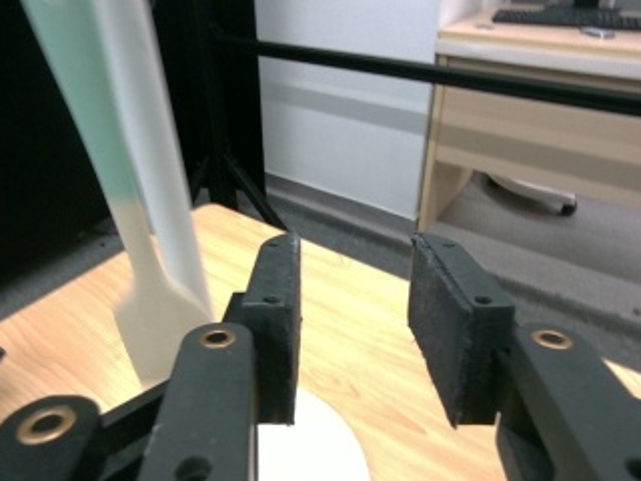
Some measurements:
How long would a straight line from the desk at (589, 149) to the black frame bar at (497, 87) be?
0.47 meters
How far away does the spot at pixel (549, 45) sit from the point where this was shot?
1.16 meters
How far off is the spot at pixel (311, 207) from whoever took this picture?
1.90 meters
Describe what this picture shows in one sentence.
A black two-fingered gripper is held open over a light wooden surface with a white round object and pale green and white utensil-like items on it, with a desk and a black frame in the background.
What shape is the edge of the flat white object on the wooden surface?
The visible part of its edge is curved, like part of a circle.
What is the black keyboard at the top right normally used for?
It is normally used for typing on a computer.
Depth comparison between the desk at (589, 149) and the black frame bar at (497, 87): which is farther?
the desk
